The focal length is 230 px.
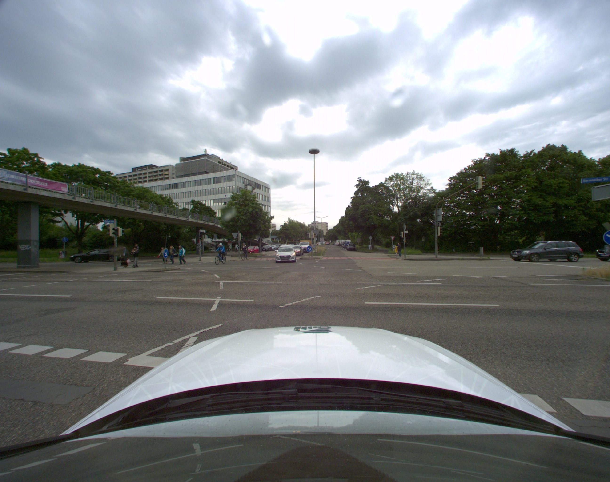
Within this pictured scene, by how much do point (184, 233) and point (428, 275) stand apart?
4536 cm

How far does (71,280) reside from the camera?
9941 mm

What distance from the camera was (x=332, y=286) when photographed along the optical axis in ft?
24.8

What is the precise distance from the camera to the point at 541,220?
86.2ft

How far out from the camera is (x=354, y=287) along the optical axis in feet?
23.8

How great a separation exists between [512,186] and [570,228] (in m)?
7.94

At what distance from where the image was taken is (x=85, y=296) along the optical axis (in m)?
6.57

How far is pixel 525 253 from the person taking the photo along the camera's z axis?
18.3 meters

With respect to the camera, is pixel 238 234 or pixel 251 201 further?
pixel 251 201

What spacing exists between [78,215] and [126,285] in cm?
3313

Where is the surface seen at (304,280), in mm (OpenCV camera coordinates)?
(-170, 1569, 8879)

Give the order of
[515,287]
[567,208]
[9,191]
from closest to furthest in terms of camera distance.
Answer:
1. [515,287]
2. [9,191]
3. [567,208]

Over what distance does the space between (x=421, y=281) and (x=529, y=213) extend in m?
29.3

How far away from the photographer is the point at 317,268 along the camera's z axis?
13.6 metres

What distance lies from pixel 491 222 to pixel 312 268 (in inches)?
1139

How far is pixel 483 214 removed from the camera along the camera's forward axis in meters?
28.7

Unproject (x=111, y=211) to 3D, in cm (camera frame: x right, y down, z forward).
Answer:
(-1961, -276, 2260)

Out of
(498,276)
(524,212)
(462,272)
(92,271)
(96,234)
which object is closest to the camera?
(498,276)

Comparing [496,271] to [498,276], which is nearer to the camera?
[498,276]

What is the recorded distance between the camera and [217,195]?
3131 inches

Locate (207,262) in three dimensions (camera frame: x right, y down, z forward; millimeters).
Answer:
(-9615, 2129, 21664)

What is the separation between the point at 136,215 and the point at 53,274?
14.0 metres

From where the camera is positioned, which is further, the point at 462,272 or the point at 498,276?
the point at 462,272
